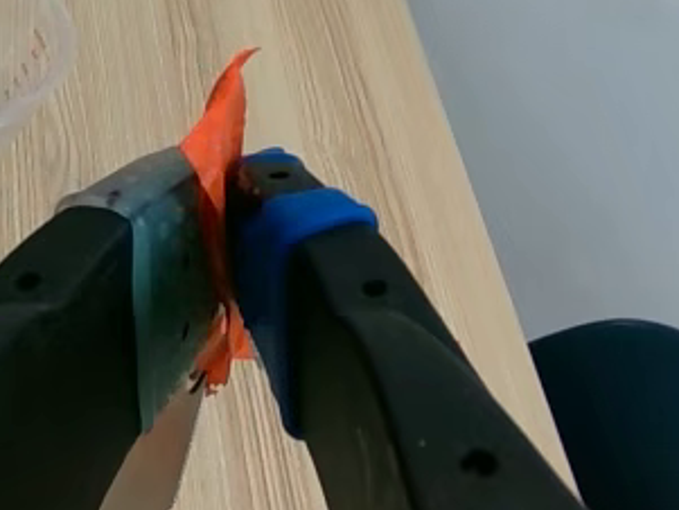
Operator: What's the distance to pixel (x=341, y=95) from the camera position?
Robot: Roughly 627 mm
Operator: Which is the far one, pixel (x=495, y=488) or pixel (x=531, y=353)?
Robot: Pixel (x=531, y=353)
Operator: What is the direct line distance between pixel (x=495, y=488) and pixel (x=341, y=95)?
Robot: Roughly 576 mm
